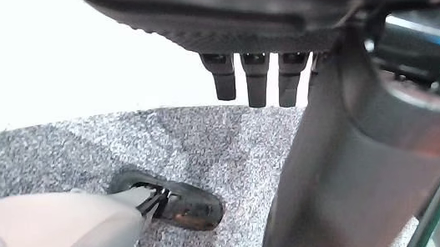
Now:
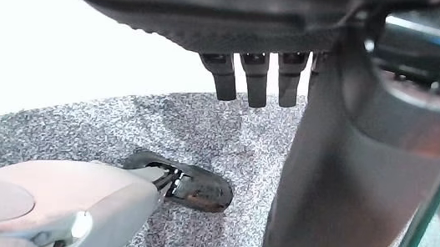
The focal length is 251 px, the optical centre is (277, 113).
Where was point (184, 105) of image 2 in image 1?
[172, 120]
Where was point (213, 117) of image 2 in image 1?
[202, 131]
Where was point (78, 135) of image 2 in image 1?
[61, 155]
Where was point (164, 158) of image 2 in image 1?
[152, 176]
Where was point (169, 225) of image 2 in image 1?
[157, 246]
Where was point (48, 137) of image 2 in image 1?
[31, 158]
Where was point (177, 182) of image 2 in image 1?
[164, 202]
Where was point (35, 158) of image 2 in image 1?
[18, 181]
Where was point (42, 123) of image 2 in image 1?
[25, 144]
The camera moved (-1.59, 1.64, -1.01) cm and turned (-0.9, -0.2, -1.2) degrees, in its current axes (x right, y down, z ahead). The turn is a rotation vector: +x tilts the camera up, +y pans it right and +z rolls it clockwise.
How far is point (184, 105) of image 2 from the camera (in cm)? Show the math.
In image 1: (172, 120)
Lens distortion: small
Without the rotation = (172, 120) rotated by (0.9, 0.2, 1.2) degrees = (173, 114)
Shift in x = 173 - 184 = -11 px
Pixels from centre = 173 - 277 = -104 px
Depth = (focal length · move right - pixels from centre · move ahead) / shift = (251 · (-1.59) - (-104) · (-1.01)) / (-11) = (-399.09 - 105.04) / (-11) = -504.13 / (-11) = 45.8 cm
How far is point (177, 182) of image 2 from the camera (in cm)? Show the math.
In image 1: (164, 202)
Lens distortion: small
Without the rotation = (164, 202) rotated by (0.9, 0.2, 1.2) degrees = (164, 195)
Shift in x = 164 - 177 = -13 px
Pixels from centre = 164 - 277 = -113 px
Depth = (focal length · move right - pixels from centre · move ahead) / shift = (251 · (-1.59) - (-113) · (-1.01)) / (-13) = (-399.09 - 114.13) / (-13) = -513.22 / (-13) = 39.5 cm
